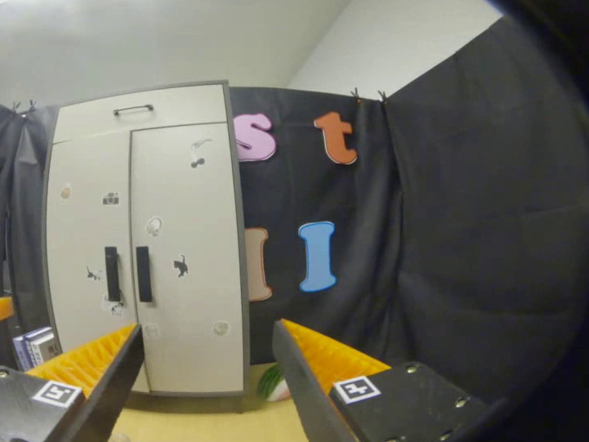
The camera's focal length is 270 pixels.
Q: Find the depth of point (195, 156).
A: Around 56 cm.
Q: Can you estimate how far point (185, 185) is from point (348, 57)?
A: Roughly 173 cm.
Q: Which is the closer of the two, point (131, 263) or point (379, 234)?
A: Looks like point (131, 263).
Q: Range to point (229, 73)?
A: Its depth is about 216 cm.
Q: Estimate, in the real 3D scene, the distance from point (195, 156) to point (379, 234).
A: About 85 cm.
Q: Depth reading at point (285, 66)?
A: 222 cm.
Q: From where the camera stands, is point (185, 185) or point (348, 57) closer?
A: That would be point (185, 185).
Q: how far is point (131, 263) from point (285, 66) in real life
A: I'd say 256 cm.
